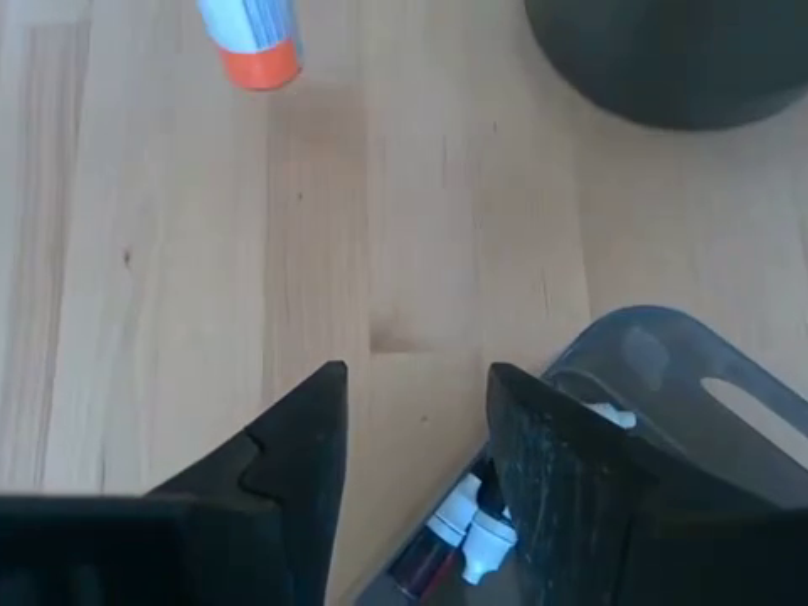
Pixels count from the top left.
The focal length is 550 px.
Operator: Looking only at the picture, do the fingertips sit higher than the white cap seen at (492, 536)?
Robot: Yes.
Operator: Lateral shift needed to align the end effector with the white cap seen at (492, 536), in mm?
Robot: 37 millimetres to the right, approximately.
